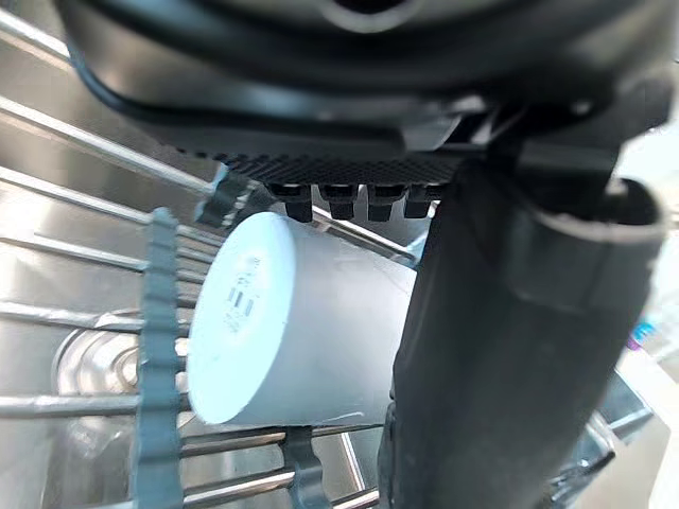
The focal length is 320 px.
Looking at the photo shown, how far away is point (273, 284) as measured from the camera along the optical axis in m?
0.096

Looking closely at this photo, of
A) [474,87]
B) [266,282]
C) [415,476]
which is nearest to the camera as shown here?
[474,87]

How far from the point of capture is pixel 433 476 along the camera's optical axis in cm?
6.5

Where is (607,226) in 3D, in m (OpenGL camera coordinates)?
(0.033, 0.006, -0.041)

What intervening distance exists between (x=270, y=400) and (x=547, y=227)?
8.0cm

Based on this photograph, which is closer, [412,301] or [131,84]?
[131,84]

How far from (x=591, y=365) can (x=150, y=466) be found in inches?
4.62

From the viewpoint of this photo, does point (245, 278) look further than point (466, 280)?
Yes

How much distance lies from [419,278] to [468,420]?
0.093 ft

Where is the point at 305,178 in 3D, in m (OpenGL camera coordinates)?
(-0.011, 0.021, -0.071)

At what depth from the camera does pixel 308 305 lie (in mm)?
92

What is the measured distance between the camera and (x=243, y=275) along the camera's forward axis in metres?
0.110

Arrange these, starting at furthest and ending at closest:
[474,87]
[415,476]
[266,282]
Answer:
[266,282]
[415,476]
[474,87]

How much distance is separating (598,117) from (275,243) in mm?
85

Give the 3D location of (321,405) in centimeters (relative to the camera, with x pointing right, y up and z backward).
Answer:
(-1.0, -4.1, -9.8)

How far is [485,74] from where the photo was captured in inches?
1.55

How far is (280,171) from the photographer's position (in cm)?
6.5

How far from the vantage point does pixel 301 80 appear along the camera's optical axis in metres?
0.040

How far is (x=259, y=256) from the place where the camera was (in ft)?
0.351

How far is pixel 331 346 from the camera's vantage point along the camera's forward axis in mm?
95

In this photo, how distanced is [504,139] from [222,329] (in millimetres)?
99

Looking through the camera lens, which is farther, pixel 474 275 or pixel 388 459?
pixel 388 459
